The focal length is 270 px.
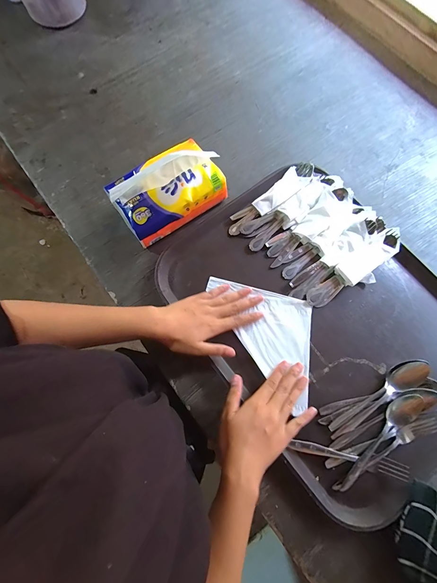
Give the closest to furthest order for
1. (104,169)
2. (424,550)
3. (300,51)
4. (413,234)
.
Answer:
(424,550) < (413,234) < (104,169) < (300,51)

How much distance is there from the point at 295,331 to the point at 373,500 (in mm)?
249

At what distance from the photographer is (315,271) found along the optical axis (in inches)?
17.70

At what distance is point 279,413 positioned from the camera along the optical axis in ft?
1.244

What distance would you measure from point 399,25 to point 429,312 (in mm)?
589

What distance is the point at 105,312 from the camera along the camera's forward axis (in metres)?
0.369

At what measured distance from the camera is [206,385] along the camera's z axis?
0.430 meters

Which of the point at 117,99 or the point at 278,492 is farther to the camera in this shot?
the point at 117,99

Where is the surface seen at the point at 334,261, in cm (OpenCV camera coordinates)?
(18.8, -4.8, 44.5)

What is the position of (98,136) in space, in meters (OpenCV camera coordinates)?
(-0.242, -0.311, 0.552)

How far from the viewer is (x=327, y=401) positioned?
0.407 m

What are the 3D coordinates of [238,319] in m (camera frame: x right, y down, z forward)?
(0.031, 0.044, 0.432)

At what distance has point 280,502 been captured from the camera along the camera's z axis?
1.262 ft

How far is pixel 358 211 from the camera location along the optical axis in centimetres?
46.5

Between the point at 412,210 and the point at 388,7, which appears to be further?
the point at 388,7

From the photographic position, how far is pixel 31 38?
0.598 meters

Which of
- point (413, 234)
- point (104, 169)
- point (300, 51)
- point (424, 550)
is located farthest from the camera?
point (300, 51)

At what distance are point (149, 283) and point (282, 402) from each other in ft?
0.930

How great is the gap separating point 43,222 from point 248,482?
1658mm

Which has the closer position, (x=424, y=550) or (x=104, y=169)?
(x=424, y=550)

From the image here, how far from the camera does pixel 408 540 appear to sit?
1.149ft

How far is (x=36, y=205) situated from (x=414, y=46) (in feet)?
5.313

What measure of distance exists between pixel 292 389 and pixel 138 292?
289mm
